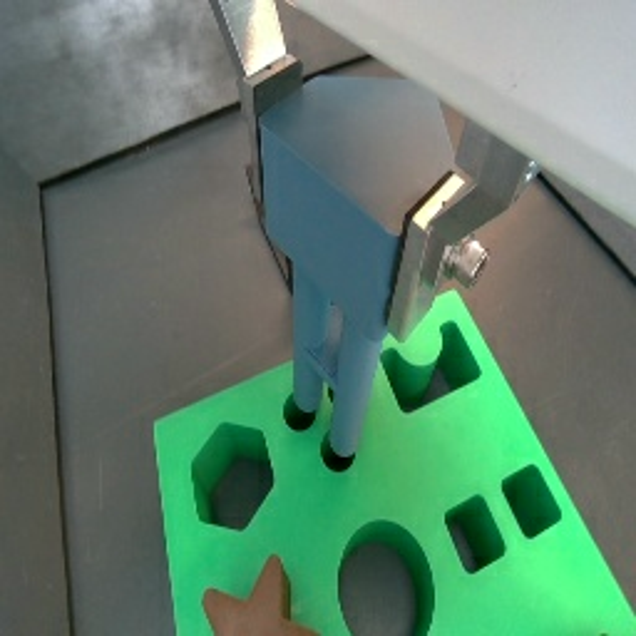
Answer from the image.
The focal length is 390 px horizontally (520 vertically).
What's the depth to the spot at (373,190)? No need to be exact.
13 cm.
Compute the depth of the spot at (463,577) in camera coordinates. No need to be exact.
21 cm.
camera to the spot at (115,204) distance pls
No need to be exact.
42 cm.
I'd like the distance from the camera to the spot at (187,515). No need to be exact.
23 cm.
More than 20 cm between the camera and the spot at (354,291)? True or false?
False.
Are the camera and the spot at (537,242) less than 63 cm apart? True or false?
True.
